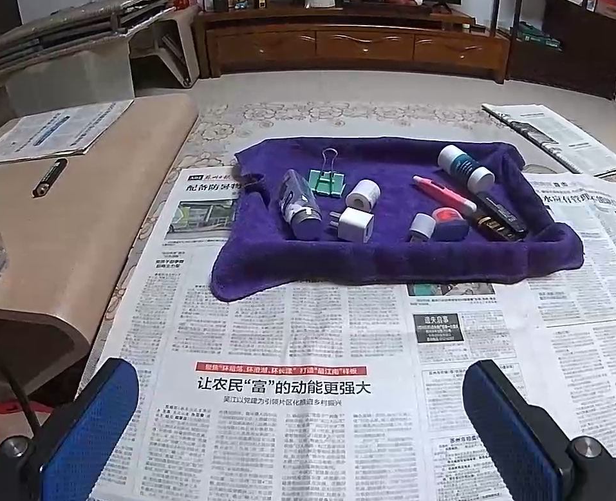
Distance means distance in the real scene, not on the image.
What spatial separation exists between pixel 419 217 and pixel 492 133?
1.120 feet

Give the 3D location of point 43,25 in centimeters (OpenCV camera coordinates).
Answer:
(-95.7, -82.2, 102.8)

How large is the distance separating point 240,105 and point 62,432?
70.5 cm

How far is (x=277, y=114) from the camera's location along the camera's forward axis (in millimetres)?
656

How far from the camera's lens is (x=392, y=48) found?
1.999m

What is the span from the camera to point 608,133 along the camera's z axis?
168.9cm

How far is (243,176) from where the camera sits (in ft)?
1.502

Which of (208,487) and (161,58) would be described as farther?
(161,58)

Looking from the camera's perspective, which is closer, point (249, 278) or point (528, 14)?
point (249, 278)

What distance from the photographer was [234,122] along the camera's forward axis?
0.640 m

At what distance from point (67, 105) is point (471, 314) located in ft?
5.430

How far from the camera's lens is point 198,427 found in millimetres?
261

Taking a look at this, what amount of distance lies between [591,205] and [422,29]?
1.903 meters

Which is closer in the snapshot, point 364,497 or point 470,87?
point 364,497

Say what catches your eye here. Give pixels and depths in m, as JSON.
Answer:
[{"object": "dark pen", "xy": [49, 178], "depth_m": 0.423}, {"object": "beige side table", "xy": [100, 214], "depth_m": 0.386}]

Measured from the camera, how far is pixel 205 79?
2088mm

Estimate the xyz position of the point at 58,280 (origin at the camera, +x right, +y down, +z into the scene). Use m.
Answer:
(-0.230, 0.028, 0.313)

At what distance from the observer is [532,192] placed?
41.5cm
